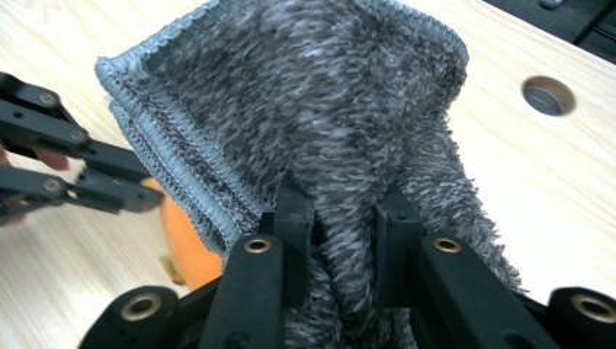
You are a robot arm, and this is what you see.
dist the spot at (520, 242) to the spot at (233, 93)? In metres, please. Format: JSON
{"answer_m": 0.253}
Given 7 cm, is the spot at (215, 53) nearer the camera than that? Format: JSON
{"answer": false}
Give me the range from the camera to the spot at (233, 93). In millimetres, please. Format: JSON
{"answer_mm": 91}
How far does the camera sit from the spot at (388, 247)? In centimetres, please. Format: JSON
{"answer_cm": 7.5}
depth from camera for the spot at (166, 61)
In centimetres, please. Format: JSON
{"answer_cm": 8.8}
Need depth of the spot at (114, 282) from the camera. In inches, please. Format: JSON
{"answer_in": 9.0}
